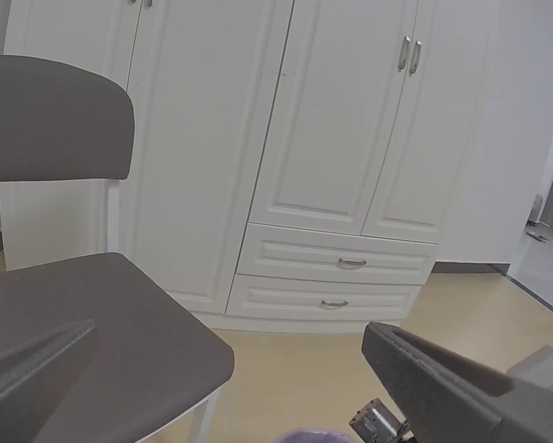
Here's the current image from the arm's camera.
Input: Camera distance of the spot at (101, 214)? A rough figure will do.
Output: I'd say 766 mm.
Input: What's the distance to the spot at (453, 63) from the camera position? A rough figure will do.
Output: Somewhere near 851 mm.
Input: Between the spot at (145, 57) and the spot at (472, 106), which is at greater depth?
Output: The spot at (472, 106) is further.
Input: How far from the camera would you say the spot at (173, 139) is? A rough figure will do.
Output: Close to 743 mm.
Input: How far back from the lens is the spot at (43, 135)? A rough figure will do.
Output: 372 mm.
